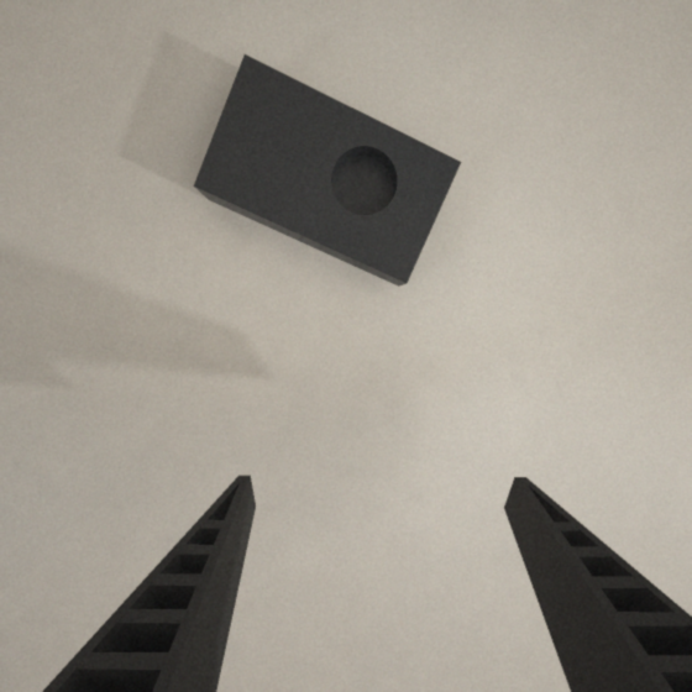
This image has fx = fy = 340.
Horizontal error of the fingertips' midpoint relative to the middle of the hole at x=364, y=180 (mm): 88
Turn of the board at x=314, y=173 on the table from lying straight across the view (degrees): 24
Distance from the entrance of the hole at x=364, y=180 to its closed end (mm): 7
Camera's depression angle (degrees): 83
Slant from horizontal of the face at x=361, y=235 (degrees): 0
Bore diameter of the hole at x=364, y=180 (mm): 20
